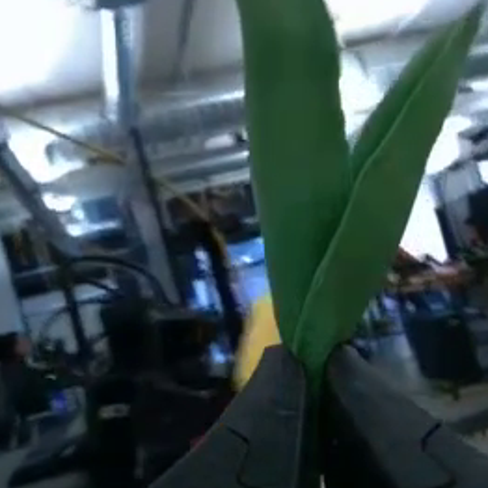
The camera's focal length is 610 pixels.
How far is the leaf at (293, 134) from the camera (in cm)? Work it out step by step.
True size ≈ 1.6 cm
Endpoints: (249, 140), (344, 129)
Size in pixels = sqrt((344 - 249)^2 + (140 - 129)^2) = 96 px
Distance = focal length * true size / size in pixels = 610 * 1.6 / 96 = 10.2 cm
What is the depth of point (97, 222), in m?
4.854
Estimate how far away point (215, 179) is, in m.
5.168
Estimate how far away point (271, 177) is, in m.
0.099
